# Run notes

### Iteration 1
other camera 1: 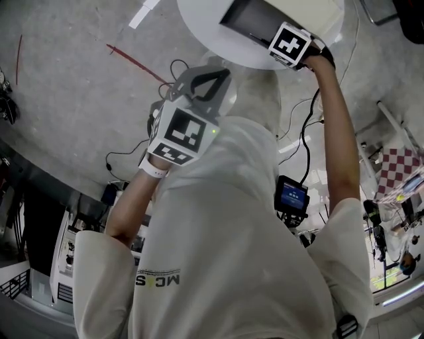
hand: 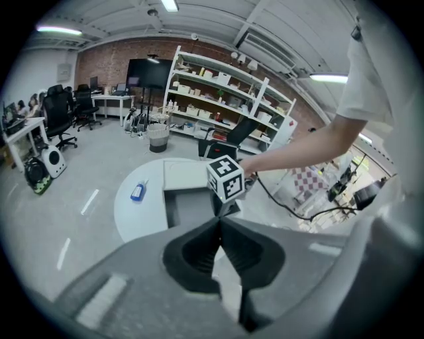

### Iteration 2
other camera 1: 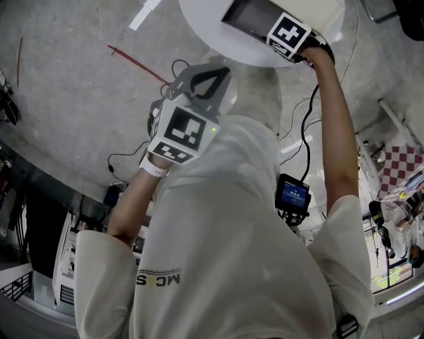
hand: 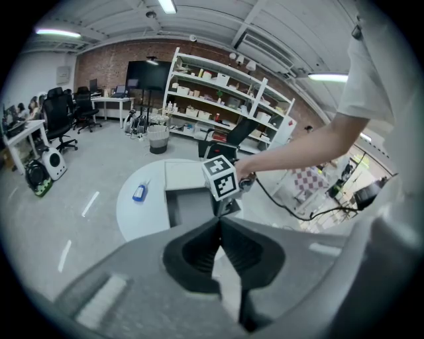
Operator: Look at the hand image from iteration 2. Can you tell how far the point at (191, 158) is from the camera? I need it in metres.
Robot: Depth: 1.79 meters.
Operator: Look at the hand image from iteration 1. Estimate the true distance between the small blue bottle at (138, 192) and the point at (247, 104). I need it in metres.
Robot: Looks like 2.95 meters.
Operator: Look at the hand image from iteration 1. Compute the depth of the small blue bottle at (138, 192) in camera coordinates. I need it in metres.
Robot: 0.29 meters from the camera.
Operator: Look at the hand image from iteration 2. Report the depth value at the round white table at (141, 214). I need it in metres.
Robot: Maybe 0.26 meters.
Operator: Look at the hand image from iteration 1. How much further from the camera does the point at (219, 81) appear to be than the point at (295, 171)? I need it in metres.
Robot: Around 0.49 meters, I think.
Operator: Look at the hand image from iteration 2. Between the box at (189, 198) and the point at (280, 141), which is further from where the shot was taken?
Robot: The more distant is the point at (280, 141).
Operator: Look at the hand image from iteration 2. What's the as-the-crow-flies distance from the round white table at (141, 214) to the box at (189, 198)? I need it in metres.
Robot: Looks like 0.17 meters.
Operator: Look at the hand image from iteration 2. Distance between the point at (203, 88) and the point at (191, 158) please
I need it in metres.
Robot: 1.86 meters
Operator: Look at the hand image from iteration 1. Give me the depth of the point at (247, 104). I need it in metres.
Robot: 2.34 meters, roughly.
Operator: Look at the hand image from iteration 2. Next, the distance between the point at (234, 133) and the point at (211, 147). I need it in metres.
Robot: Approximately 0.40 meters.
